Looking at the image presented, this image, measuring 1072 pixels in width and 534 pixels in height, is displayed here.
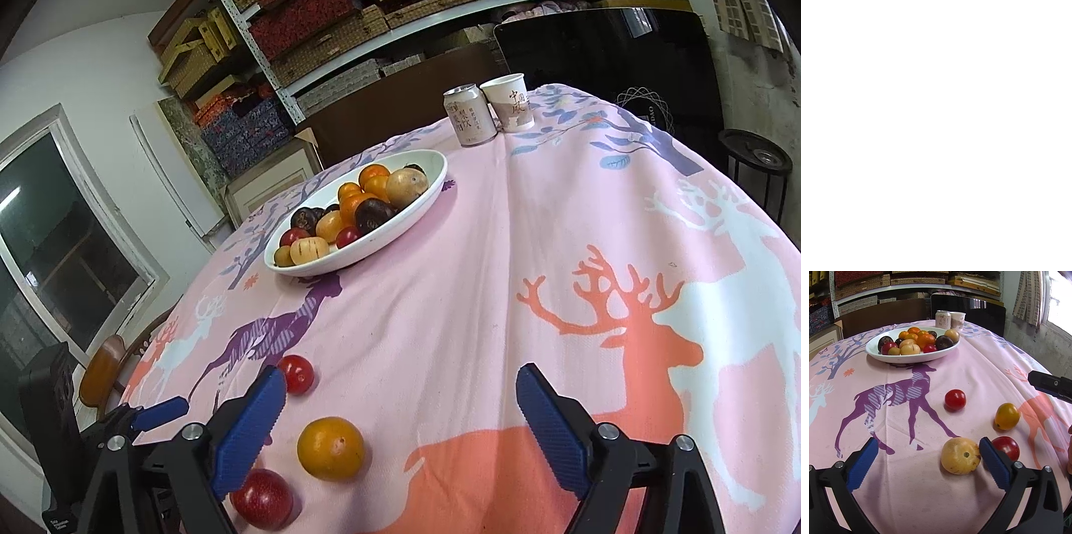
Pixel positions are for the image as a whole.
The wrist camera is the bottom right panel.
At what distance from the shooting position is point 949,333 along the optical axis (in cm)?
27.2

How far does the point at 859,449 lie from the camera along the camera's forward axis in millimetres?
125

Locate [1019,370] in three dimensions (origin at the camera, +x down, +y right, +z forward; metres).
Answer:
(-0.086, 0.216, 0.278)

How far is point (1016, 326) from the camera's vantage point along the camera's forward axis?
1146 millimetres

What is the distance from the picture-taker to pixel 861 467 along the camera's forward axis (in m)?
0.070

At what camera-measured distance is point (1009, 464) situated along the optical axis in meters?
0.070

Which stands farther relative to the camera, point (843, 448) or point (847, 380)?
point (847, 380)

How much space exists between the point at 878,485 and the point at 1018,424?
0.677 ft

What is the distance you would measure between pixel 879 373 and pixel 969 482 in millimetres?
250

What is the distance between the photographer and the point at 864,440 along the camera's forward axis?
13.6 centimetres

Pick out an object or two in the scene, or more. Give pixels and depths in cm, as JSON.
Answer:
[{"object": "plate", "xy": [881, 356], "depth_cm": 21.6}, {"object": "cloth", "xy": [828, 412], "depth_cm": 15.4}]

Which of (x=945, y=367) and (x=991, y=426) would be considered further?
(x=945, y=367)

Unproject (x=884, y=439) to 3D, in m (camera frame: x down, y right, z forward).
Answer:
(0.047, -0.070, 0.141)

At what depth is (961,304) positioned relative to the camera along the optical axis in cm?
202.8

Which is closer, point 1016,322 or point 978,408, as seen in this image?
point 978,408

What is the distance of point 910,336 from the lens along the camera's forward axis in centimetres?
29.9

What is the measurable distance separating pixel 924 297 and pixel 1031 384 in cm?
135.0

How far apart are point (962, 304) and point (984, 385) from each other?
2731 mm
